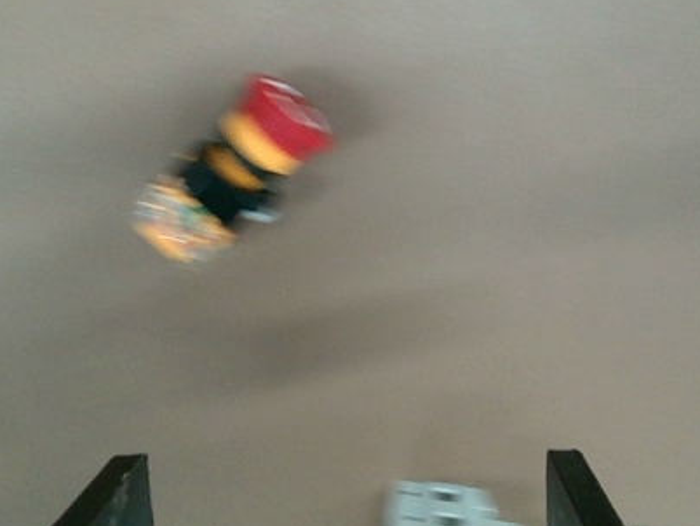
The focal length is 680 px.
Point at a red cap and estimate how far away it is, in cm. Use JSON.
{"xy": [296, 128], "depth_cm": 25.2}
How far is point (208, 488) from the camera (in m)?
0.329
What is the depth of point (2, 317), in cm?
30.1
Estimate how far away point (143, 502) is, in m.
0.148
